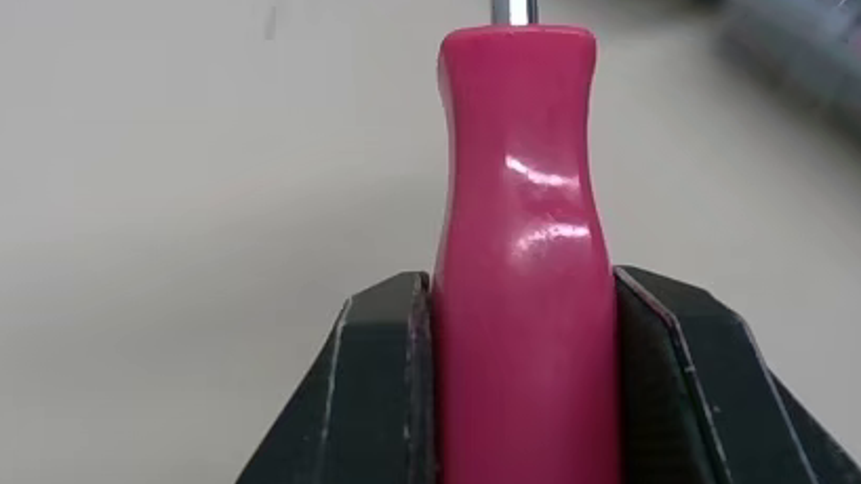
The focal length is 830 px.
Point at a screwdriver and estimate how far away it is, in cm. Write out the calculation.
Pixel: (518, 112)
Endpoints: (435, 326), (616, 321)
Size in pixels = sqrt((616 - 435)**2 + (326 - 321)**2) = 181 px
Physical size ~ 1.9 cm
Depth = focal length * physical size / size in pixels = 830 * 1.9 / 181 = 8.7 cm
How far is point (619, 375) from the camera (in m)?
0.09
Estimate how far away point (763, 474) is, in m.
0.06
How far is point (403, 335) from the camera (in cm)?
7.6
